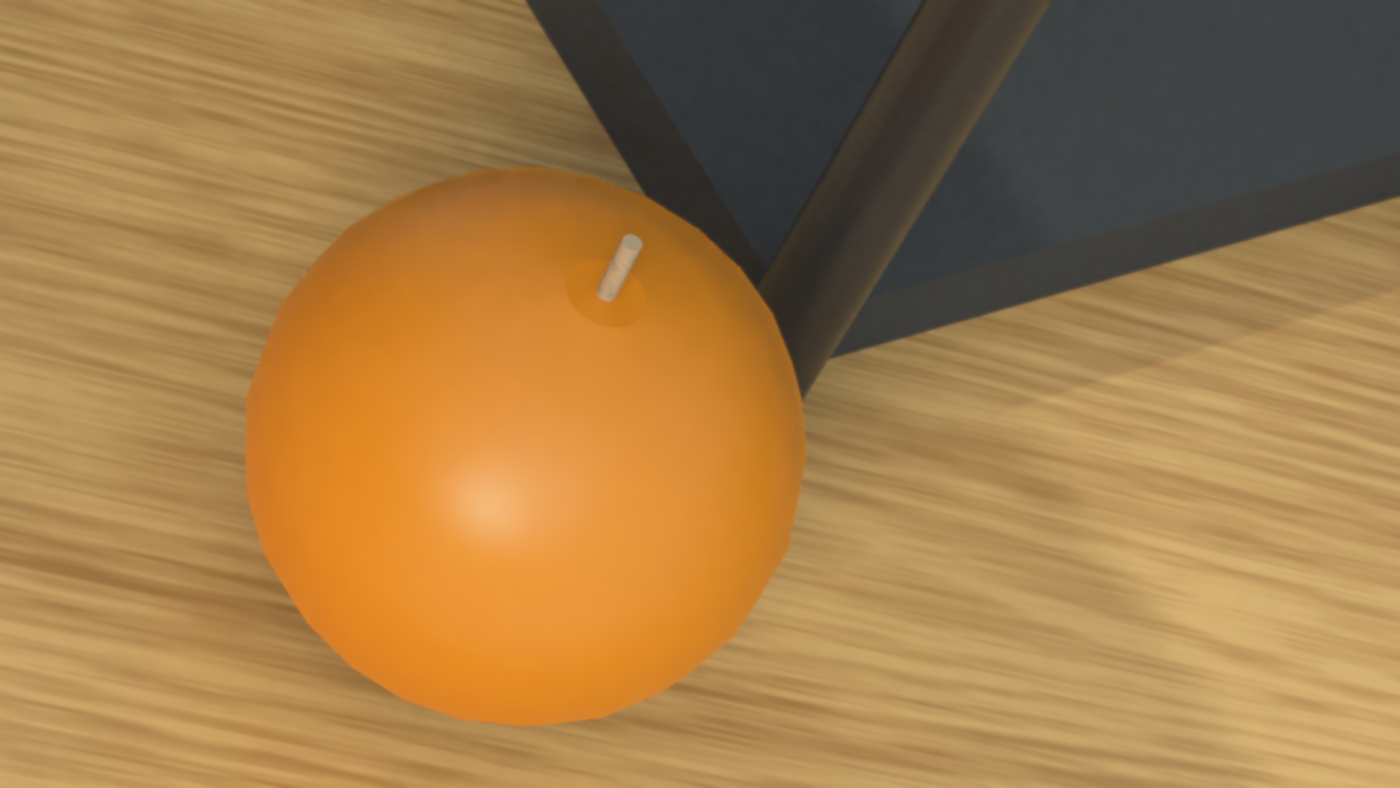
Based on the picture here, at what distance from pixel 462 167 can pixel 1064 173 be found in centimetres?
9.5

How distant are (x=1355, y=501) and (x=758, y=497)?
0.15 m

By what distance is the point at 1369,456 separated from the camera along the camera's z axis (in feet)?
1.73

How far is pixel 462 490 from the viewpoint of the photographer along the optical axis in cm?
39.2

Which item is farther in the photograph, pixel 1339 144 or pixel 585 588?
pixel 1339 144

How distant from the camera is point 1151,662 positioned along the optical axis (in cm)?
48.6

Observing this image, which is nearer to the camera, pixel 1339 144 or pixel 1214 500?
pixel 1214 500

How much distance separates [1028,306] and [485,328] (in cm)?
14.7

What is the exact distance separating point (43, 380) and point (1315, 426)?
20.4 centimetres

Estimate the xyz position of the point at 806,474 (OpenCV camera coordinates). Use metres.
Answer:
(0.016, 0.012, 0.485)

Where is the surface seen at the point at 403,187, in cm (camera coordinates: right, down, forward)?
(-4.4, -3.1, 49.1)

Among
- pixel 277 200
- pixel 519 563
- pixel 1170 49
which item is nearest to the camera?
pixel 519 563

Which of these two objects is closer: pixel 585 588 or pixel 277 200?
pixel 585 588

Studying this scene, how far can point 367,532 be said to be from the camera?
1.304 feet

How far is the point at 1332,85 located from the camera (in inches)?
21.74

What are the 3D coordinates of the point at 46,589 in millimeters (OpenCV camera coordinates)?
(-85, 26, 430)

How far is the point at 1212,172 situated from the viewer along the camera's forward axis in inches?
20.85

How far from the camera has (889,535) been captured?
48.4 cm

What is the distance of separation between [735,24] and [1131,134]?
0.07 metres

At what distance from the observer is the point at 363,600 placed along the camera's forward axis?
1.320ft

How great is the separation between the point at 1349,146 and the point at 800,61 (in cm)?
9.8

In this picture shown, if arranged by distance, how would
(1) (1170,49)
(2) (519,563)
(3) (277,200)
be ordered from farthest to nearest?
(1) (1170,49) → (3) (277,200) → (2) (519,563)

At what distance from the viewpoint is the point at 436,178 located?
494mm
